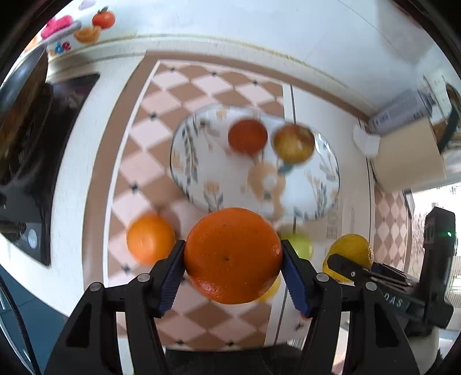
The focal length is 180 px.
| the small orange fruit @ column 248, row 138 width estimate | 5 cm |
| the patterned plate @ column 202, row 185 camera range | 24 cm |
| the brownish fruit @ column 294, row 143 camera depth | 22 cm |
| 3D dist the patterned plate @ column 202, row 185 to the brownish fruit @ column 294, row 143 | 14 cm |
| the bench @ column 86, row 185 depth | 21 cm |
